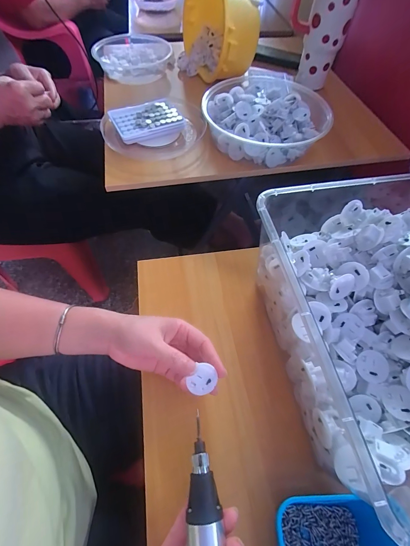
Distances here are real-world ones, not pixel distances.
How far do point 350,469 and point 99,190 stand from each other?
0.666m

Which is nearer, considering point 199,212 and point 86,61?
point 199,212

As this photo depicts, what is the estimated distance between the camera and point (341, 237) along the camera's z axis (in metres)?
0.331

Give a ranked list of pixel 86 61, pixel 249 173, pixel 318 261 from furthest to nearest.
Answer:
pixel 86 61 → pixel 249 173 → pixel 318 261

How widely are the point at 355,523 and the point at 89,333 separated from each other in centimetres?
33.0

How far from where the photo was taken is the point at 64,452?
0.316 m

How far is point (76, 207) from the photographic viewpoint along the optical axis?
24.62 inches

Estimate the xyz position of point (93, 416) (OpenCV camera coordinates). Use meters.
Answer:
(-0.160, 0.205, 0.380)

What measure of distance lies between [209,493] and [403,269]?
30.3 centimetres

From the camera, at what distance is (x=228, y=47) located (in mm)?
617

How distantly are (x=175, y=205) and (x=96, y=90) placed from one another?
87.6cm

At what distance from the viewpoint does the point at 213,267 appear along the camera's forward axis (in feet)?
1.392

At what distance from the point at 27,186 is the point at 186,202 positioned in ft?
1.180

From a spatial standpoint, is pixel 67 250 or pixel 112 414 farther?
pixel 67 250

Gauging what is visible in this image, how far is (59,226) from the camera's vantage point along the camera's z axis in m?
0.646

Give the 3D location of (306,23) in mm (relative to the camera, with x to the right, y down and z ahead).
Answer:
(259, -638, 679)

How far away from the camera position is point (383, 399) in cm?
27.9

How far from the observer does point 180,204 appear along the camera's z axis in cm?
68.3

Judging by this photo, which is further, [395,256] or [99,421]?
[99,421]

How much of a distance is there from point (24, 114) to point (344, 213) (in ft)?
2.038

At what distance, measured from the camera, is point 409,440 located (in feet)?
0.855

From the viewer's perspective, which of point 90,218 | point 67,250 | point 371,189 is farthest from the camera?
point 67,250

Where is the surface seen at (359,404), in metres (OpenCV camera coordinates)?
(0.165, 0.141, 0.283)
